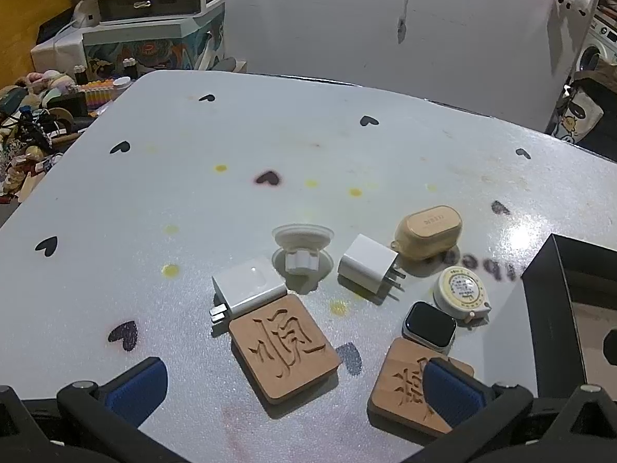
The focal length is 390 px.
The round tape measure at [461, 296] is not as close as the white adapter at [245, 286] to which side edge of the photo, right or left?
left
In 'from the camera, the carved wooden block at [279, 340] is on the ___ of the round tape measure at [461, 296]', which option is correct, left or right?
left
